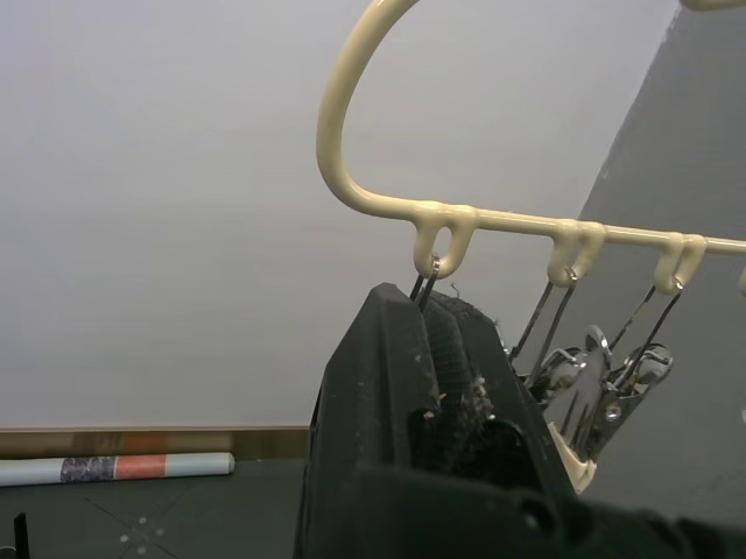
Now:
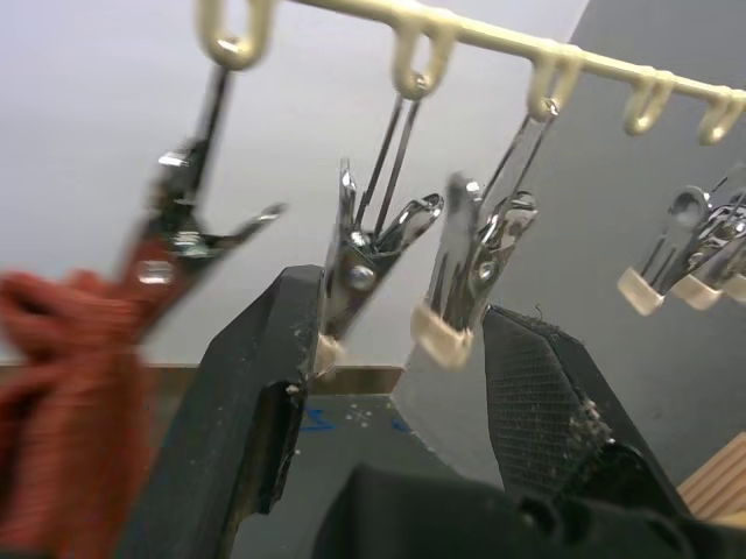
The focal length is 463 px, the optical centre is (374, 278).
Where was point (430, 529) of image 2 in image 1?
on the gripper
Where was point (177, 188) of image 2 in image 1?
moved
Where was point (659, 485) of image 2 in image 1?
on the gripper
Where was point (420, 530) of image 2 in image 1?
on the gripper
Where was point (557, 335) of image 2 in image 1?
on the gripper
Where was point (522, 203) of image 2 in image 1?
moved
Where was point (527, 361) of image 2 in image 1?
on the gripper
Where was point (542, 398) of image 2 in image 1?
on the gripper
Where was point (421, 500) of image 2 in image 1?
on the gripper
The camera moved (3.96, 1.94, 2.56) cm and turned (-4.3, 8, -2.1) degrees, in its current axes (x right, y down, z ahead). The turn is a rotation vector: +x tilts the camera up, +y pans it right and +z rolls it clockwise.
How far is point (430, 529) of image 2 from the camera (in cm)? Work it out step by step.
Match in image 1: it moves with the camera, so can't triangulate
Depth ≈ 4.1 cm
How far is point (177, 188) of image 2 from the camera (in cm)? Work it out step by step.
Match in image 1: it moved, so can't triangulate
Depth ≈ 16.6 cm
